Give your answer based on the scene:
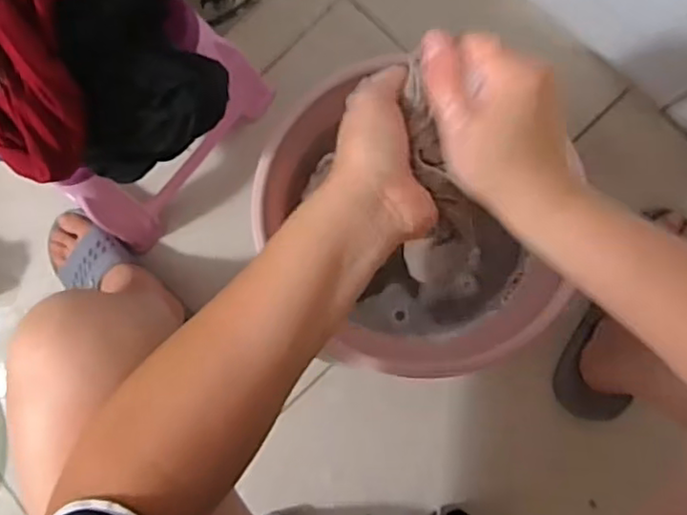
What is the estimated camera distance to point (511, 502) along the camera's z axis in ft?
3.03

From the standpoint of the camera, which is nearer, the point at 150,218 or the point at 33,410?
the point at 33,410

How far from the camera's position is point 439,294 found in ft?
2.76

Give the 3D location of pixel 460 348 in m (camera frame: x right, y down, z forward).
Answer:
(0.133, 0.108, 0.844)

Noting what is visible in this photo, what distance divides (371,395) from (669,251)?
1.896 feet

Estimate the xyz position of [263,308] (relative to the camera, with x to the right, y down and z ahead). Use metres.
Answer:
(-0.045, 0.027, 0.353)

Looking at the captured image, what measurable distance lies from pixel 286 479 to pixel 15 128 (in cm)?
60.6

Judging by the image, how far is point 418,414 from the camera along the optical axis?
913 millimetres

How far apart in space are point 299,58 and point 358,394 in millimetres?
473

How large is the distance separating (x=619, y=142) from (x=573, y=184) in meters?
0.61

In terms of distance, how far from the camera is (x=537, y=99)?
14.80 inches

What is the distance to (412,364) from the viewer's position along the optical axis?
2.765 ft

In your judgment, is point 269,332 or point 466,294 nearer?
point 269,332

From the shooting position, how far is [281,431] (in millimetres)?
885

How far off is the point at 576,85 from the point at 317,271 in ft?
2.25

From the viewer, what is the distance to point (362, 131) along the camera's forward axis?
38.5 cm

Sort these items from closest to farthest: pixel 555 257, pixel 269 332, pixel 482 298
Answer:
pixel 269 332 < pixel 555 257 < pixel 482 298

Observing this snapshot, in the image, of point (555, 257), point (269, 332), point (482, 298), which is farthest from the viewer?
point (482, 298)

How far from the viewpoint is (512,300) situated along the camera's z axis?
836 millimetres

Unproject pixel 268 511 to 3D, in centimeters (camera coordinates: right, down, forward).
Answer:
(-10.4, 32.9, 87.2)

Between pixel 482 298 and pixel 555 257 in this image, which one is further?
pixel 482 298

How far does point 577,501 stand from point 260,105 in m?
0.64

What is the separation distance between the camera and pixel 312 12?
0.91m
